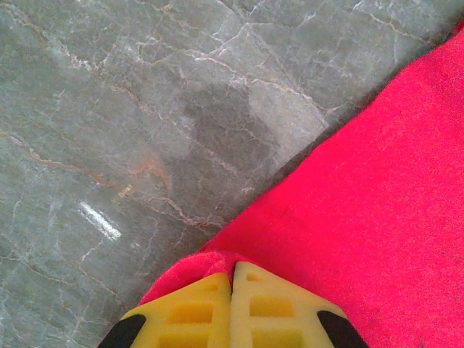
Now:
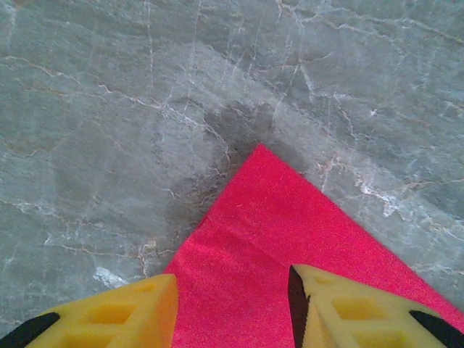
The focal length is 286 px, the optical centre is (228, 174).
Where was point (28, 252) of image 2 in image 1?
[332, 13]
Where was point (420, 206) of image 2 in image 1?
out of view
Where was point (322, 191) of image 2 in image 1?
out of view
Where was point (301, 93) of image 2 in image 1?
out of view
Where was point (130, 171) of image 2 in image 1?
out of view
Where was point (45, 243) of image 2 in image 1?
[353, 8]
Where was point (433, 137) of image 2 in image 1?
out of view
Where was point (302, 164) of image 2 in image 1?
out of view
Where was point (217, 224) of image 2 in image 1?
out of view
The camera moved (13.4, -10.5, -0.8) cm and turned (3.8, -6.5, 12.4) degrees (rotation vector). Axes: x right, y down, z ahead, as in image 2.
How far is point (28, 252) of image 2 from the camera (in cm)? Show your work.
Same point in image 1: (332, 13)
Lens distortion: small
With the camera's turn undone = (332, 13) rotated by (-3.8, 6.5, -12.4) degrees = (329, 9)
Disparity in x = 329 - 28 = 301 px
Pixels from centre = 329 - 228 = 101 px
Depth = (focal length × move right - pixels from centre × move ahead) / disparity = (286 × 13.4 - 101 × (-0.8)) / 301 = (3832.4 - (-80.8)) / 301 = 3913.2 / 301 = 13.0 cm
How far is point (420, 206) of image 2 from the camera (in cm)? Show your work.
Same point in image 1: out of view, so can't triangulate
Depth ≈ 11.9 cm
